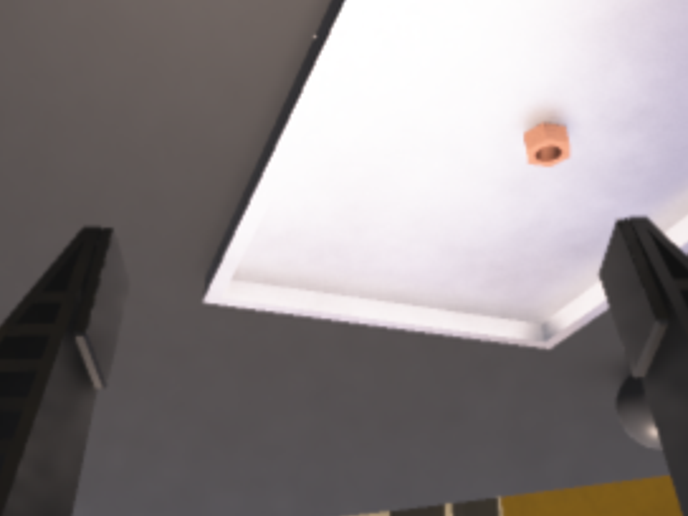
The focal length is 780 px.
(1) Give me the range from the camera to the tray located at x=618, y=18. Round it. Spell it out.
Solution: Twenty centimetres
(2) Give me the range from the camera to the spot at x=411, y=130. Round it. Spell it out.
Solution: Twenty-four centimetres
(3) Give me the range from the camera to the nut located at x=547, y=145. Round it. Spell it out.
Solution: Twenty-three centimetres
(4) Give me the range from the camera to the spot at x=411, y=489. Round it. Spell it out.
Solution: Sixty-five centimetres
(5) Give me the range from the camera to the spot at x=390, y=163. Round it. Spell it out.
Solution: Twenty-five centimetres
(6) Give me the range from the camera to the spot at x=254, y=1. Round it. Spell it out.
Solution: Nineteen centimetres
